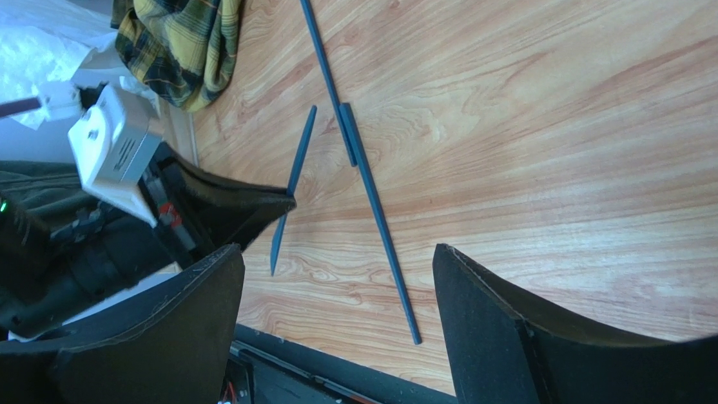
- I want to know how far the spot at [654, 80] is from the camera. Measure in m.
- 0.169 meters
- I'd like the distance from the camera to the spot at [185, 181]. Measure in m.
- 0.262 meters
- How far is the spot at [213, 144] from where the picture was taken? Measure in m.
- 0.601 meters
